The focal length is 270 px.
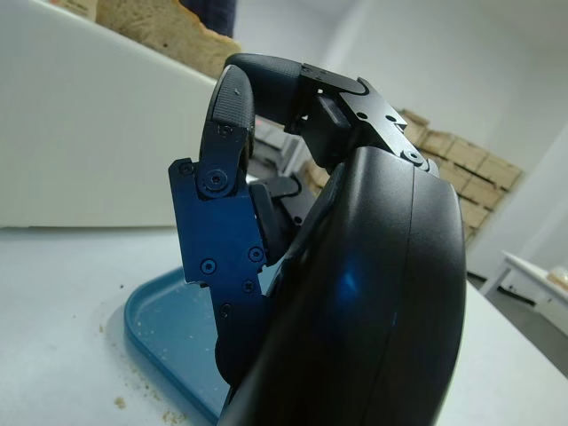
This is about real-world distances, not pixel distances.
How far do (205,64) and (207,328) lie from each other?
23.9cm

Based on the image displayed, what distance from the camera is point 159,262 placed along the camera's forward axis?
0.780ft

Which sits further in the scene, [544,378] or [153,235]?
[544,378]

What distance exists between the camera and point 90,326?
162 millimetres

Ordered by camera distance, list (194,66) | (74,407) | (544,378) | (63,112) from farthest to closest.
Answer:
(544,378)
(194,66)
(63,112)
(74,407)

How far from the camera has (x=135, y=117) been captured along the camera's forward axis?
0.698 ft

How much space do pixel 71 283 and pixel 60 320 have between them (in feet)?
0.102

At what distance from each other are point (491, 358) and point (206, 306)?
41.8cm

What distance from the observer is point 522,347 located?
0.455 meters

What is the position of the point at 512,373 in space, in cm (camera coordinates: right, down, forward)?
(32.7, 22.6, 35.9)

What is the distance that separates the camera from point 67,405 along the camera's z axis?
124 mm

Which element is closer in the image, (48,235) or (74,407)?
(74,407)

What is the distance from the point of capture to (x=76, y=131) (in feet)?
0.626

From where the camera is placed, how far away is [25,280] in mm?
167

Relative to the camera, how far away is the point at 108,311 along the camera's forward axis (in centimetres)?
17.6

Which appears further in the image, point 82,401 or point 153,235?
point 153,235

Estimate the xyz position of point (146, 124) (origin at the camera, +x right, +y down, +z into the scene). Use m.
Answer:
(-0.108, -0.071, 0.222)

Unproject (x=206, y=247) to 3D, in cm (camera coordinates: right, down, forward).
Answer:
(-1.9, 1.0, 7.2)

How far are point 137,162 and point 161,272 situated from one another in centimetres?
9.7

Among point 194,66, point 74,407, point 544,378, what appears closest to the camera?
point 74,407

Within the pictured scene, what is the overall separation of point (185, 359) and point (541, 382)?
1.696 feet

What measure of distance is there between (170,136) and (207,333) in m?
0.168

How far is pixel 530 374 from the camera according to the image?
0.377 meters
